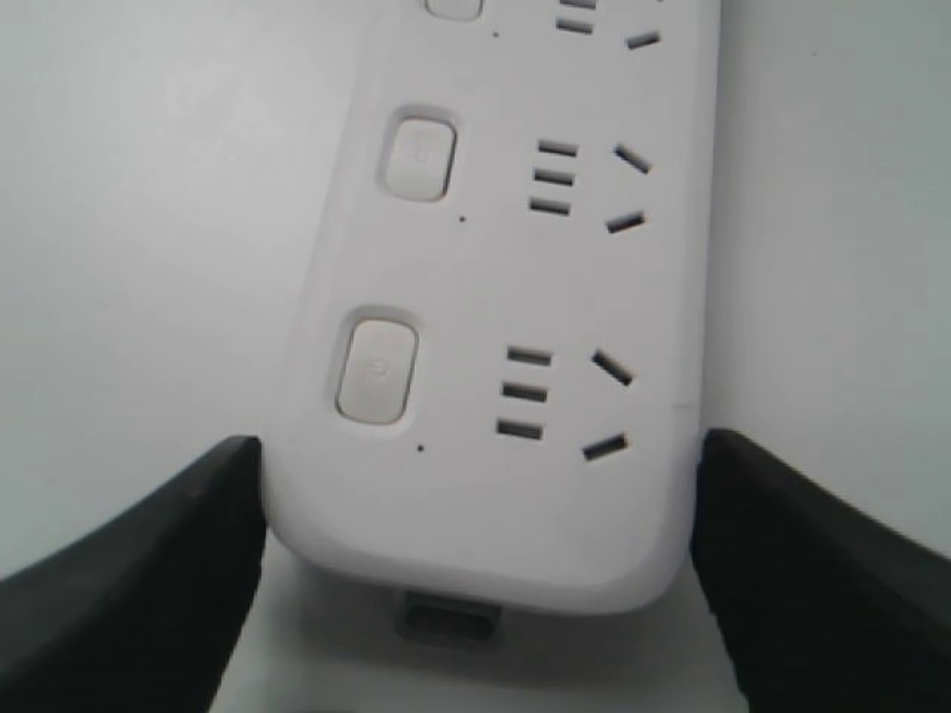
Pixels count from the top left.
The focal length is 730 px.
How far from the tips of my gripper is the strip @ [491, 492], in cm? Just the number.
1.0
